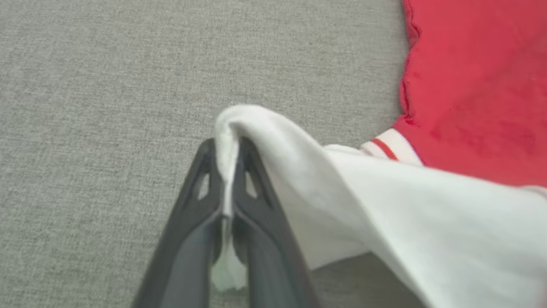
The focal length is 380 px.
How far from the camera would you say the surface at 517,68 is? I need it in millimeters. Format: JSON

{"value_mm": 218}

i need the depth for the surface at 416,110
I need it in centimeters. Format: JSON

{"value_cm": 19.6}

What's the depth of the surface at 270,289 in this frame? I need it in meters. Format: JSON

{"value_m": 0.067}

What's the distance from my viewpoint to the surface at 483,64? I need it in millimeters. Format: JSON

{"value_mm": 229}

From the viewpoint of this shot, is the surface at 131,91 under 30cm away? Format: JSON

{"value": true}

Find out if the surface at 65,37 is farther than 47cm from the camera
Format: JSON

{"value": false}

